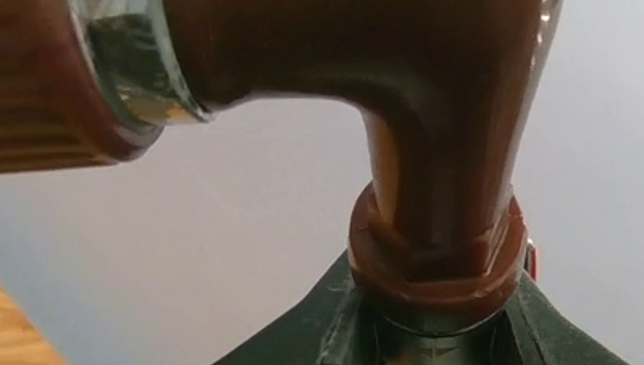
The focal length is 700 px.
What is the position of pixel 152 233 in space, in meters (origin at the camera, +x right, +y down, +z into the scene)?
(-0.204, 0.063, 0.908)

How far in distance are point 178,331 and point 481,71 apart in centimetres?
85.6

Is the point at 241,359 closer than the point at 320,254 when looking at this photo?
Yes

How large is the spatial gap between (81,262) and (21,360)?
174 millimetres

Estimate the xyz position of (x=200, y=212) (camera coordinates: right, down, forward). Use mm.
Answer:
(-145, 37, 900)

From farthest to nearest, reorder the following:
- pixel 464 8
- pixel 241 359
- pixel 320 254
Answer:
1. pixel 320 254
2. pixel 241 359
3. pixel 464 8

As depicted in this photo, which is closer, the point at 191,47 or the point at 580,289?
the point at 191,47

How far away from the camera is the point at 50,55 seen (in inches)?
2.54

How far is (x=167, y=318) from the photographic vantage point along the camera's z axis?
2.917 feet

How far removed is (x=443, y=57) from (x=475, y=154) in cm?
1.7

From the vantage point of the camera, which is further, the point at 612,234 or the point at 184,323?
the point at 184,323

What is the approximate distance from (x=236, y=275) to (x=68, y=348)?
0.724 feet

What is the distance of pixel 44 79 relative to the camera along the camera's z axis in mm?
66

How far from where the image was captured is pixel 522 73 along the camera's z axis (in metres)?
0.073

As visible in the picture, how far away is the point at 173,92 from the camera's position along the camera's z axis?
7.1 cm

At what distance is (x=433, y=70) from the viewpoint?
7.2cm

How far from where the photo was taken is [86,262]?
918 millimetres

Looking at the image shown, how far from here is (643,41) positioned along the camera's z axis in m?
0.807

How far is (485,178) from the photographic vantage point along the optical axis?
8.8cm

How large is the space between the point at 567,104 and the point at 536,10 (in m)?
0.803

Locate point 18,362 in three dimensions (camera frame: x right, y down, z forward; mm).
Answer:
(-300, 181, 756)

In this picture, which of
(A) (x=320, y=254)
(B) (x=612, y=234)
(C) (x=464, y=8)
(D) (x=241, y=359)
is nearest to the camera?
(C) (x=464, y=8)
